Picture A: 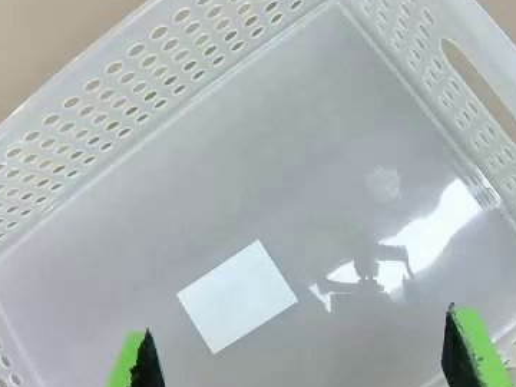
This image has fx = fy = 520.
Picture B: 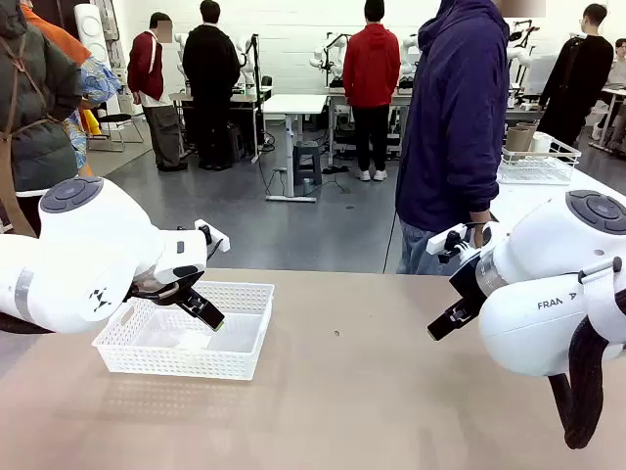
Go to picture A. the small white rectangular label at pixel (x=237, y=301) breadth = 3.5 cm
